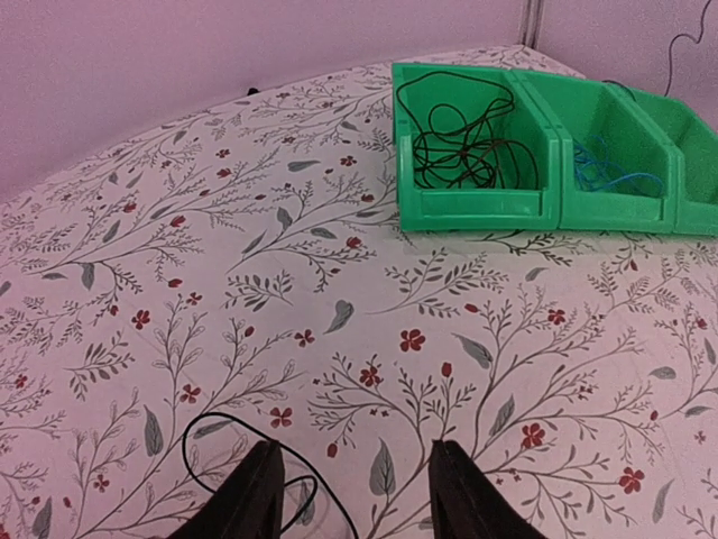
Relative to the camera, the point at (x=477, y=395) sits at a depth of 20.9 cm.
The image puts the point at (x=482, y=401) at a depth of 20.7 cm.
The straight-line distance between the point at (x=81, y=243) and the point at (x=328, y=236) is 25.4 cm.
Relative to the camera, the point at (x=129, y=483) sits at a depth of 17.7 cm.
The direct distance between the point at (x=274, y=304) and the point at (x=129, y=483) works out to 15.5 cm.
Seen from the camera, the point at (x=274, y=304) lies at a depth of 26.0 cm.
